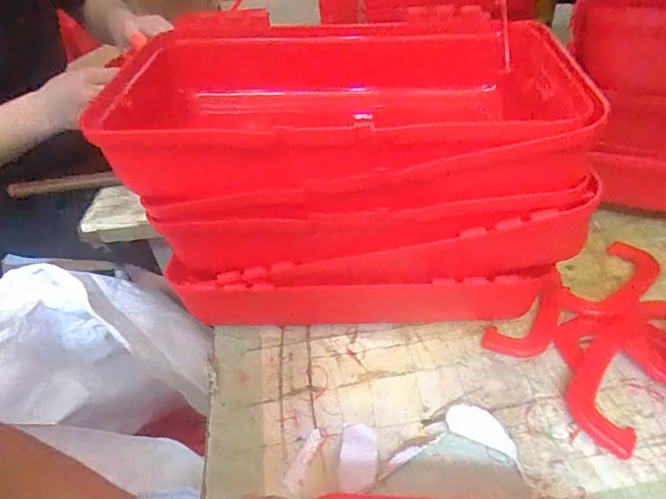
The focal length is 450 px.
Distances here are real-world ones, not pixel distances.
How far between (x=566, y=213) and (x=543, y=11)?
0.973 metres

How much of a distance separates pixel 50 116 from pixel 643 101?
0.777m

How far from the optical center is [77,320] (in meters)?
0.636

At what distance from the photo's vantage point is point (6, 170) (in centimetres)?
74.5

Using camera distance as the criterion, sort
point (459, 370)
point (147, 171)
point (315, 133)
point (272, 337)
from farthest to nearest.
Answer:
point (272, 337) → point (459, 370) → point (147, 171) → point (315, 133)

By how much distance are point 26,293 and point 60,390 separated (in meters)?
0.149

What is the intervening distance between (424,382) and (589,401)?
0.428 feet

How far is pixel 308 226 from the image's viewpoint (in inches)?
13.85

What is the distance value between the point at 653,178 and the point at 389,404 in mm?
358

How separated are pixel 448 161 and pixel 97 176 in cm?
56.3

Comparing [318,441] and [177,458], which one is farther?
[177,458]

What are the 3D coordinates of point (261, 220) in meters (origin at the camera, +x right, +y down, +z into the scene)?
(-0.056, -0.022, 0.352)

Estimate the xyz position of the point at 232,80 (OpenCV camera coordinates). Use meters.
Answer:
(-0.119, -0.201, 0.537)

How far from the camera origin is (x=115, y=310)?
0.609m

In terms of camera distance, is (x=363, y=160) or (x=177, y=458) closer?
(x=363, y=160)

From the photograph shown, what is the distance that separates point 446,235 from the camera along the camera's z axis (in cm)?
34.3

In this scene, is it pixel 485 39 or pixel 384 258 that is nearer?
pixel 384 258

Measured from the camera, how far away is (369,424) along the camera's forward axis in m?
0.370

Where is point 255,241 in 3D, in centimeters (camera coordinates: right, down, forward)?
(-6.3, -0.6, 37.1)

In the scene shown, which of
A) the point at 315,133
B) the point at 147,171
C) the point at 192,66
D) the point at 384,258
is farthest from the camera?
the point at 192,66

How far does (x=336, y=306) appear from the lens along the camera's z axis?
415mm

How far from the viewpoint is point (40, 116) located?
695 mm

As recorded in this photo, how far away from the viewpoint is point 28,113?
68.6 centimetres
